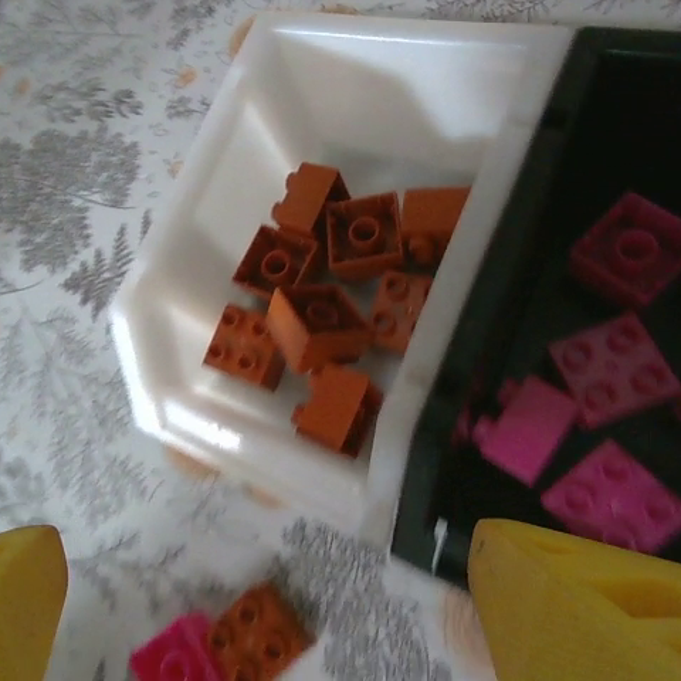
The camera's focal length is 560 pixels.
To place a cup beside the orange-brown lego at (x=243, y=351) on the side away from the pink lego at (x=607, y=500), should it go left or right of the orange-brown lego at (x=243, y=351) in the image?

Left

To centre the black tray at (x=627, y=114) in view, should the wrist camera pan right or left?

Right

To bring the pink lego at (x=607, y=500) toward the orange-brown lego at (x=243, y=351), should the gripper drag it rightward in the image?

No

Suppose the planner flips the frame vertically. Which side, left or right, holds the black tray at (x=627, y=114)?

Right

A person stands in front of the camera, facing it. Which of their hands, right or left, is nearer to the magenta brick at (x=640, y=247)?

Left

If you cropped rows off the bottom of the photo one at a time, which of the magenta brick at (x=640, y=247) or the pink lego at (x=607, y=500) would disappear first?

The pink lego

